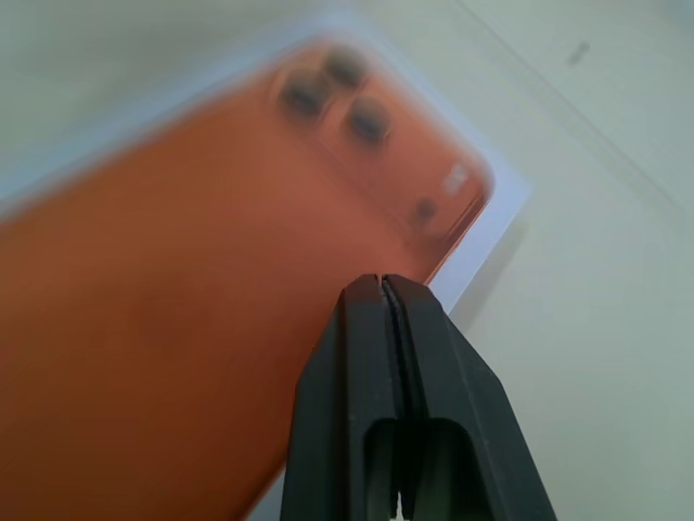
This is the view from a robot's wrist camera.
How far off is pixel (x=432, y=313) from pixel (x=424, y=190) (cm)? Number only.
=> 6.3
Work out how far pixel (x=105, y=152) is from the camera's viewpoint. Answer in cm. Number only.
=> 10.1
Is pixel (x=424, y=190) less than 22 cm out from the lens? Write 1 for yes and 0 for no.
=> 1
